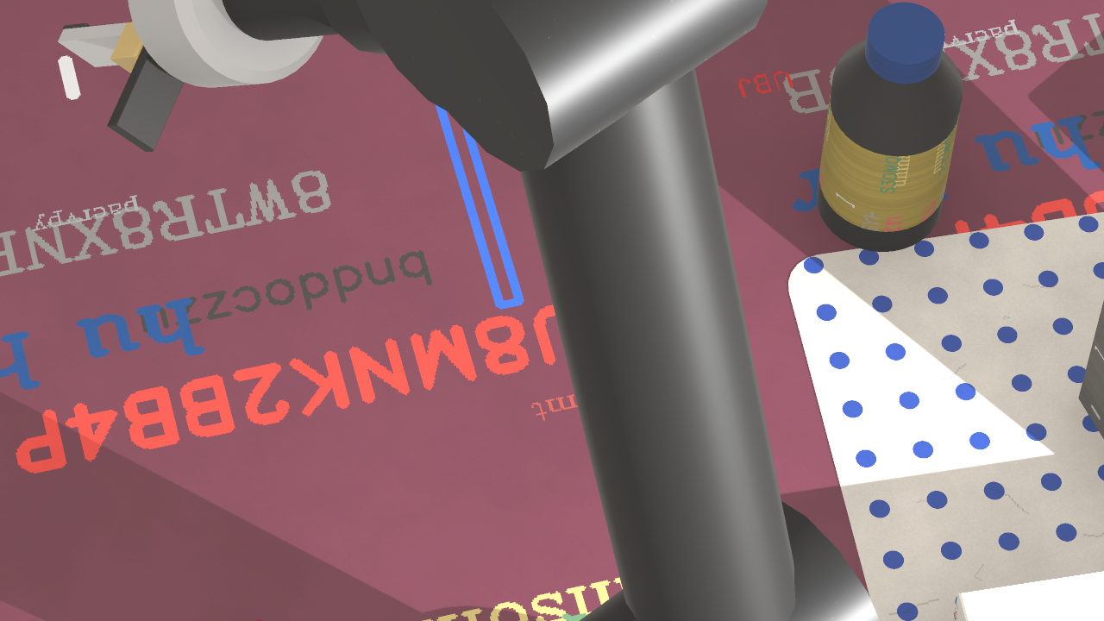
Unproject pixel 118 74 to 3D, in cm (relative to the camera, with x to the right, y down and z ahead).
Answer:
(-18.2, -9.9, 166.2)

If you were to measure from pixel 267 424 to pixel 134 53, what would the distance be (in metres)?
0.194

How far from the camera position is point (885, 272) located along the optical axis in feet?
5.305

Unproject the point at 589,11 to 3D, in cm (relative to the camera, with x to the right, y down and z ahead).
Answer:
(1.1, -8.4, 111.4)

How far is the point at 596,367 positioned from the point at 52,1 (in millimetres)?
528

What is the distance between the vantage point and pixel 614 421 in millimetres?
1242

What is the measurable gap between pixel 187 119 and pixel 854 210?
28.1 centimetres

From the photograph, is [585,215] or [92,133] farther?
[92,133]

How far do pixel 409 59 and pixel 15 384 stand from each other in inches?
12.90

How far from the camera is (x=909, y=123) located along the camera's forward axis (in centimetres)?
155.2

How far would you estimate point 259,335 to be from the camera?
1.594 meters

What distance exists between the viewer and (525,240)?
1.622 m

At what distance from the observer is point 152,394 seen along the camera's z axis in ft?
5.178

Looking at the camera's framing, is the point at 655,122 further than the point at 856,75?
No

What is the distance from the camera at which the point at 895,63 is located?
5.026 ft

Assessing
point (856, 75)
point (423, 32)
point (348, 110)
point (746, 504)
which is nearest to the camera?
point (423, 32)

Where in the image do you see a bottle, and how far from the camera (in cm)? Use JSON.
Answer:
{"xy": [890, 132], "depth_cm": 155.4}

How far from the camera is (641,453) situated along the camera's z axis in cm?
124.8
